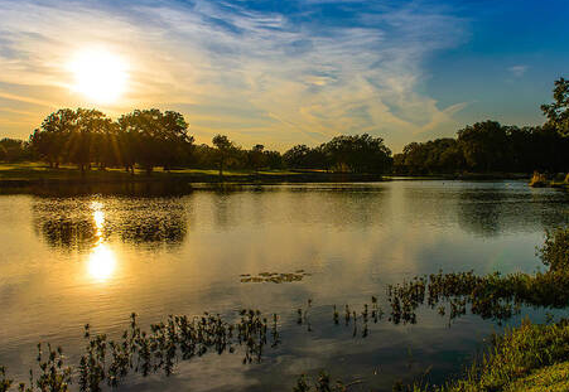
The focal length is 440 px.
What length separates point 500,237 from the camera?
36.1m

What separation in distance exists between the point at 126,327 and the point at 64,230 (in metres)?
28.5

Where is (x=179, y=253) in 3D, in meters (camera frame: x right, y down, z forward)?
(-7.15, 3.95, 30.65)

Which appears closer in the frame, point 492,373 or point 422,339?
point 492,373

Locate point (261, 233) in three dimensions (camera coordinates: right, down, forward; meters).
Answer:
(-1.99, 3.32, 39.33)

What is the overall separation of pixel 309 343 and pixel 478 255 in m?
18.9

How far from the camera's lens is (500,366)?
38.2 feet

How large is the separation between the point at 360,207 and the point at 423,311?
44.9 meters

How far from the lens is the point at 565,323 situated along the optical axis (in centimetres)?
1443

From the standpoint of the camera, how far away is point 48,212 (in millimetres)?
54559

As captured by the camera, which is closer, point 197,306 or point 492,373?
point 492,373

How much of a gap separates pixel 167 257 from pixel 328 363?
732 inches

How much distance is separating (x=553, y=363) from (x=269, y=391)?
723cm

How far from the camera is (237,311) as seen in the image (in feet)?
59.8

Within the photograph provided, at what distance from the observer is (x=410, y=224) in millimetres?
43821

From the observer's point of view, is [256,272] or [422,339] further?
[256,272]

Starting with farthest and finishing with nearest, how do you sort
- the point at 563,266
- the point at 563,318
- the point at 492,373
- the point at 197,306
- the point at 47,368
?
1. the point at 563,266
2. the point at 197,306
3. the point at 563,318
4. the point at 47,368
5. the point at 492,373

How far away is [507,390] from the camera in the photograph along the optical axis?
32.5 ft

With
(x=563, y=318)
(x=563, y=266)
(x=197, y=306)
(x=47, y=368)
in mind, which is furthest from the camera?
(x=563, y=266)

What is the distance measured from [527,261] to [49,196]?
7647cm

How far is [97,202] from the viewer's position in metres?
67.4

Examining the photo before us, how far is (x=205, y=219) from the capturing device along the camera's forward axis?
48.3 m

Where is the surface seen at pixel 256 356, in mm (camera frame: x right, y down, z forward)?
(-841, 4902, 13769)
